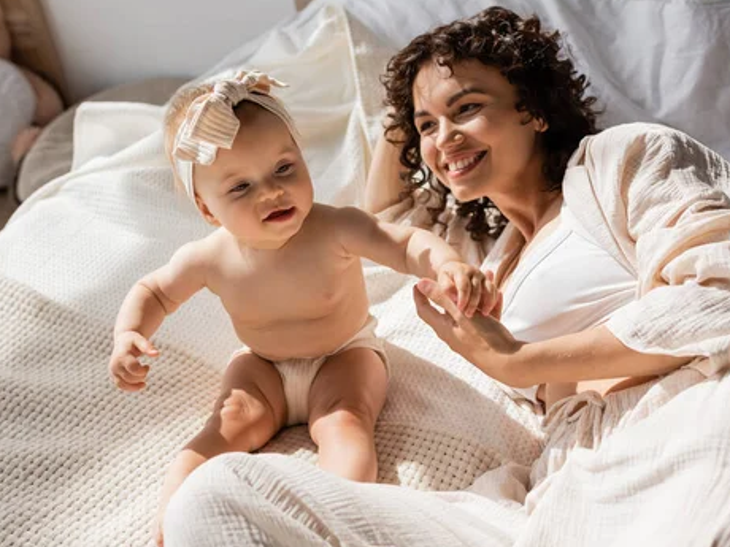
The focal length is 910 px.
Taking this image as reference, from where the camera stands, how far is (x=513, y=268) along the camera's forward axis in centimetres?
144

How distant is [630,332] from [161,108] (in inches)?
51.4

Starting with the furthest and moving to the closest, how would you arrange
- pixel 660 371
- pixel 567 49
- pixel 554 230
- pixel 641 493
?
pixel 567 49 → pixel 554 230 → pixel 660 371 → pixel 641 493

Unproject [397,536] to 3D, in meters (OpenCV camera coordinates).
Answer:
(0.03, 0.27, 0.95)

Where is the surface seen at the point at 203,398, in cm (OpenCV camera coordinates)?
(-24, 19, 139)

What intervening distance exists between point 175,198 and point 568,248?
872 mm

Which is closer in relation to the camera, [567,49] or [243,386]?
[243,386]

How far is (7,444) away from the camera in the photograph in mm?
1259

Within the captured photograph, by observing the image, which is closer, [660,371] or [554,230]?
[660,371]

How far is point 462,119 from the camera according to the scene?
4.34 feet

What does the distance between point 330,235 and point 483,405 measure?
33cm

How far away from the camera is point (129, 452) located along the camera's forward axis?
1.28 metres

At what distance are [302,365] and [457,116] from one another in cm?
43

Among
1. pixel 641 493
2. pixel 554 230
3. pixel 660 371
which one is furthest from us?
pixel 554 230

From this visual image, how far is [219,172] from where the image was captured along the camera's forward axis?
1.21m

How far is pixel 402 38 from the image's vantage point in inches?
74.0

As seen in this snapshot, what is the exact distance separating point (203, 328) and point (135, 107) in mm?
707

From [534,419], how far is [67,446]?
66 centimetres

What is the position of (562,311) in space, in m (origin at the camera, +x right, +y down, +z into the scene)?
(0.27, 0.05, 1.22)

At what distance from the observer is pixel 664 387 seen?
1.03 meters

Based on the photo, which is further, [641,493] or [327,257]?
[327,257]

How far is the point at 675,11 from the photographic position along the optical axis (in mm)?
1752

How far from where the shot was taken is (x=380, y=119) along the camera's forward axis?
1787 mm
